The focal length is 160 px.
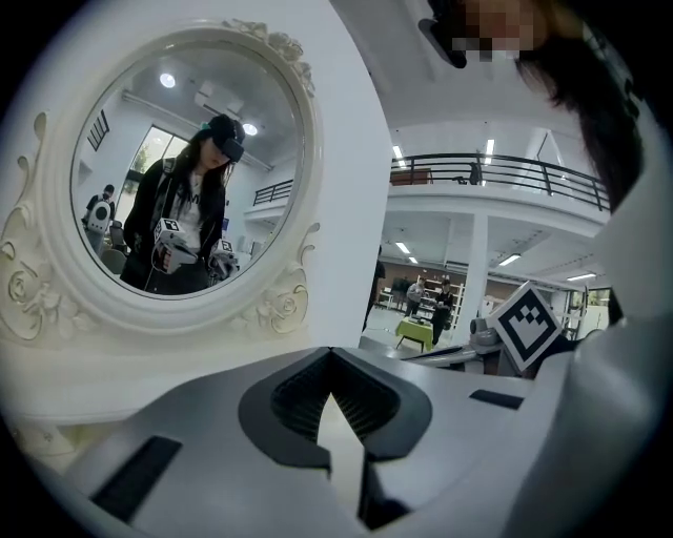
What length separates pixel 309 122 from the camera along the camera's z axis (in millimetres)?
319

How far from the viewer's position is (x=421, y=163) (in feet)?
8.888

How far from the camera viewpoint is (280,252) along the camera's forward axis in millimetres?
335

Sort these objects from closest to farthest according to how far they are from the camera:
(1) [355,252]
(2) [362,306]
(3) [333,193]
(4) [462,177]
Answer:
(3) [333,193] → (1) [355,252] → (2) [362,306] → (4) [462,177]

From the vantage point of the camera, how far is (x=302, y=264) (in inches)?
15.64

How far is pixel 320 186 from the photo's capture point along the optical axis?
1.275 feet

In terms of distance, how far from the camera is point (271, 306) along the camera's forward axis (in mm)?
342

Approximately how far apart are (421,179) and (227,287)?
340.1cm

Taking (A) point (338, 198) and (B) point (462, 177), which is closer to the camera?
(A) point (338, 198)

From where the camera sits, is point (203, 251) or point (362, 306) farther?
point (362, 306)

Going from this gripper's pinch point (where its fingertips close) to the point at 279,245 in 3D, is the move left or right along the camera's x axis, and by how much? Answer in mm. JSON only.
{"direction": "left", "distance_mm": 128}

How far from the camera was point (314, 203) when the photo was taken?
38.6 centimetres

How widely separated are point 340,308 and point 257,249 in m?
0.407

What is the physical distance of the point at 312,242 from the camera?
416 mm

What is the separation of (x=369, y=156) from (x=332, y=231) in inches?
18.56

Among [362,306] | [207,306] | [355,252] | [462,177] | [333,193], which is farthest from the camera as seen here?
[462,177]

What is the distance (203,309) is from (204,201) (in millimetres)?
191

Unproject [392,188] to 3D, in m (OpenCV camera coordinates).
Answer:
(1.130, -1.511, 2.754)

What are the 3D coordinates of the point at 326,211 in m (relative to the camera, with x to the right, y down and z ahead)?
(-0.021, -0.161, 0.444)

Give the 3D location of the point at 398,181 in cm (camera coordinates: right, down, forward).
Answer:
(132.9, -178.4, 291.5)

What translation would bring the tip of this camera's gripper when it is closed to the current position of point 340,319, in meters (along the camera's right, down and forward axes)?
(0.018, 0.165, 0.525)

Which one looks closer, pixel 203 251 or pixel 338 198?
pixel 203 251

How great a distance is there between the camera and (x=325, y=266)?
0.486 metres

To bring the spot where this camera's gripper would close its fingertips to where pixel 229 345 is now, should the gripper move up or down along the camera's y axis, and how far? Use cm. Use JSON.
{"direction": "down", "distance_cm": 10.8}

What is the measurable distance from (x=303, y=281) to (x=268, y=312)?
0.120 meters

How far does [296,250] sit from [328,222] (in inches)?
6.04

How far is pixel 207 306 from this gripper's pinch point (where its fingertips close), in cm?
25.2
